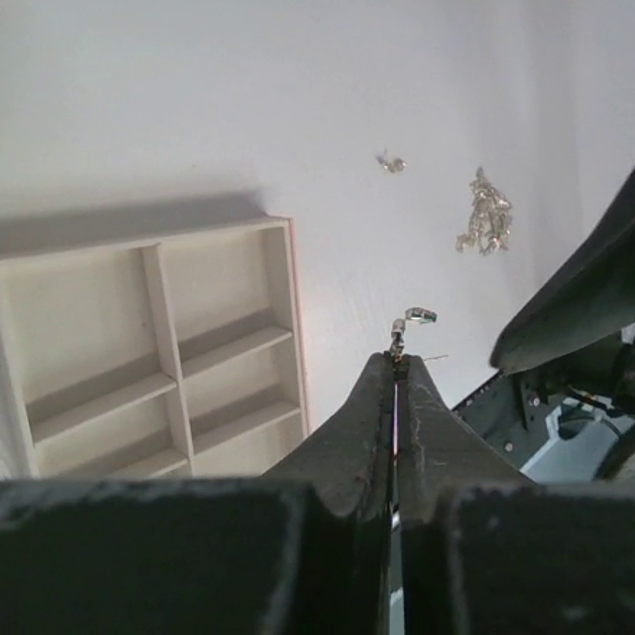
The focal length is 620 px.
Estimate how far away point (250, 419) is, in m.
0.407
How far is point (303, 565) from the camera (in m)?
0.037
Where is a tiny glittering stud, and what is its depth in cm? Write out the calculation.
Location: (487, 234)
Endpoints: (480, 253), (491, 183)
Apparent size = sqrt((491 - 480)^2 + (253 - 183)^2) = 71 px
True size ≈ 6.4 cm
Distance = focal length * true size / apparent size = 620 * 6.4 / 71 = 55.9 cm
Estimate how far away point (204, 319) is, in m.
0.389
